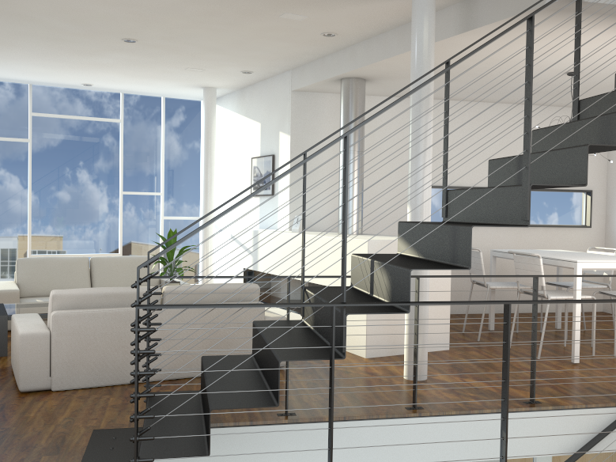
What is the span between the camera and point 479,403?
3.81m

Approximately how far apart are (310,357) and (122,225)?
21.0ft

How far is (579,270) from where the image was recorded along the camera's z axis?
4809 millimetres

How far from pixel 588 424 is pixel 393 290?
1.76 m

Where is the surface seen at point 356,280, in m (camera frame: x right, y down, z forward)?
(0.24, 0.24, 3.43)

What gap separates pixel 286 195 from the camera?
690 cm

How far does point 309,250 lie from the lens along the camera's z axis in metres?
5.77

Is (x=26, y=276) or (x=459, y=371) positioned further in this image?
(x=26, y=276)

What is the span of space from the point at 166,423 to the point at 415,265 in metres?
1.20

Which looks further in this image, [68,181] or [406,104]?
[68,181]

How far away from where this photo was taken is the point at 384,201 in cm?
702

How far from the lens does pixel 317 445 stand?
3529mm

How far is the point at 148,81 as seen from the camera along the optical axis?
7692 mm

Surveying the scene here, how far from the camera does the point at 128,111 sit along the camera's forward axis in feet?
28.1

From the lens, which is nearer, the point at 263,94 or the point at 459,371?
the point at 459,371

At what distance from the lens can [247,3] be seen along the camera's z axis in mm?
4665

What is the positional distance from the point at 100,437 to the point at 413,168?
7.65ft

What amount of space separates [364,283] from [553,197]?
191 inches

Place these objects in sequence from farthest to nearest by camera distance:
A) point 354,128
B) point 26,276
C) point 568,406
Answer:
point 26,276
point 568,406
point 354,128

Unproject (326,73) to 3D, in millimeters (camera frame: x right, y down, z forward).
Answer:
(162, -1385, 6160)

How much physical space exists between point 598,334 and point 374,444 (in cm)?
334

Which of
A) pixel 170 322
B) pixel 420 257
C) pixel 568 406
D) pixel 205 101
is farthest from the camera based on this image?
pixel 205 101

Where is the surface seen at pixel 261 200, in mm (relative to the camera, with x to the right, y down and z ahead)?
(-491, -322, 7465)
